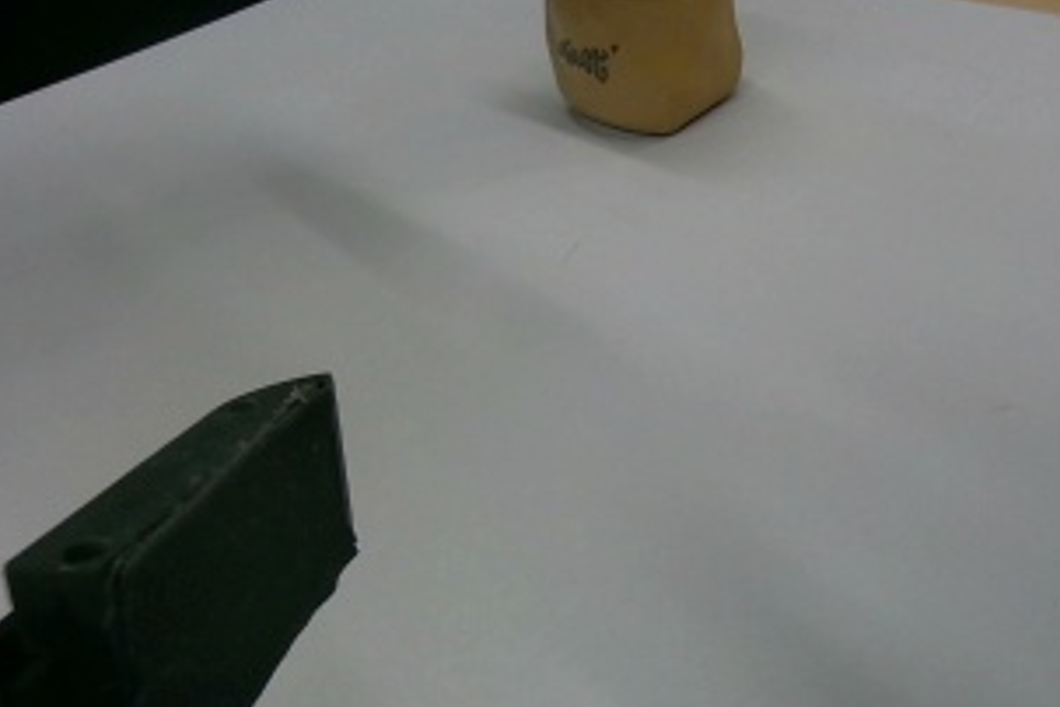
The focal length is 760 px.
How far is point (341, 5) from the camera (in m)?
0.523
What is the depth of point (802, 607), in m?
0.162
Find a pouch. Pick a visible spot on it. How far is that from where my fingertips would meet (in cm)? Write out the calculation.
Where the fingertips would meet: pixel (705, 393), depth ~ 11.2 cm
Pouch: pixel (638, 26), depth ~ 28.4 cm
Ahead = object depth - fingertip depth = 28.4 - 11.2 = 17.2 cm
Right of the fingertips ~ -1.2 cm
Down from the fingertips ~ -12.7 cm
Total distance = sqrt(ahead**2 + right**2 + down**2) = sqrt(17.2**2 + (-1.2)**2 + (-12.7)**2) = 21.4 cm
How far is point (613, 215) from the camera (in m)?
0.282
